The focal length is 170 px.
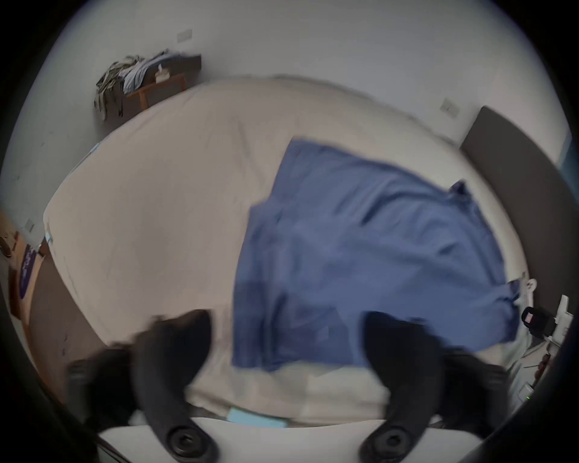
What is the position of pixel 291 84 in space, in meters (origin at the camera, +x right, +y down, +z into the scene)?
(0.010, -0.851, 0.746)

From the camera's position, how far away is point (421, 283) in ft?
0.605

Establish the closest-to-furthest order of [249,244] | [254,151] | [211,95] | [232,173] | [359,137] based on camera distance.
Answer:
[249,244]
[232,173]
[254,151]
[359,137]
[211,95]

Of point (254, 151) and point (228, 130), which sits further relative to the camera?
point (228, 130)

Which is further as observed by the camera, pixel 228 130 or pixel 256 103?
pixel 256 103

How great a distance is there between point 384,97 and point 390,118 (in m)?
0.468

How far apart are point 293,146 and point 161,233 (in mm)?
261

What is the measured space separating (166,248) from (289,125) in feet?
1.233

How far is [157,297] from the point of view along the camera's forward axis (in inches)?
5.60

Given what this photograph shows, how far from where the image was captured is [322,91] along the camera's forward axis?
71.8cm

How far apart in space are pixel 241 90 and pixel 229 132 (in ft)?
1.667

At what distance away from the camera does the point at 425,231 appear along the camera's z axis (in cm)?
23.4

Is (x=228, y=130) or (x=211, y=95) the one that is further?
(x=211, y=95)

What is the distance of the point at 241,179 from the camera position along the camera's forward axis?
0.245m

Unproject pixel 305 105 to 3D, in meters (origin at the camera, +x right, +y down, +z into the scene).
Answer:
(0.056, -0.438, 0.488)

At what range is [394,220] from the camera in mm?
232

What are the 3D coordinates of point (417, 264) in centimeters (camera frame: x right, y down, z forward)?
(17.9, 4.4, 19.4)

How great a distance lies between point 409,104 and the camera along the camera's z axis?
813mm

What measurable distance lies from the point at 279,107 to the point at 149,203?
0.468 meters

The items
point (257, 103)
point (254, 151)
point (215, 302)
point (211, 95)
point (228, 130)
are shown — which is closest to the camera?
point (215, 302)

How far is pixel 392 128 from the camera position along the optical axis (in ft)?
1.712

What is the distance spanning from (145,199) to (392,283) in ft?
1.231

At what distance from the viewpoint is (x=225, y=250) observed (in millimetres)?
184
